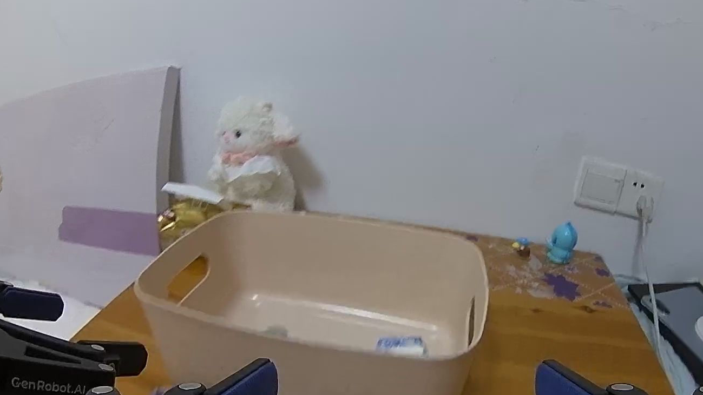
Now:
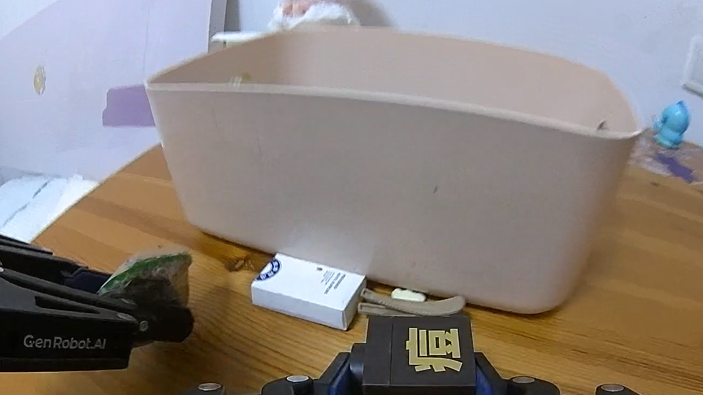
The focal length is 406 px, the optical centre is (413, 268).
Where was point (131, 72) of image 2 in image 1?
[85, 193]
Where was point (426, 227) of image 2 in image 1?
out of view
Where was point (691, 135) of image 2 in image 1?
[582, 245]
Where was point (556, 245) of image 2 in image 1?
out of view
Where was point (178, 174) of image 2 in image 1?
[168, 354]
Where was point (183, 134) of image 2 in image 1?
[173, 334]
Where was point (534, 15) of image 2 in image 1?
[439, 157]
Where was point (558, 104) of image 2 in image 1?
[446, 272]
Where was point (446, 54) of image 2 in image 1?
[357, 236]
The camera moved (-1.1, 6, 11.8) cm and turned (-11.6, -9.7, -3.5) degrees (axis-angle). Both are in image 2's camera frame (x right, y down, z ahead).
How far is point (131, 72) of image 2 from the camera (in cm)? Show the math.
Match in image 1: (85, 193)
Lens distortion: too large to triangulate
Estimated depth ≈ 62.6 cm
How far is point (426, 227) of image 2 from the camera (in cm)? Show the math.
Match in image 1: out of view, so can't triangulate
Estimated depth ≈ 19.2 cm
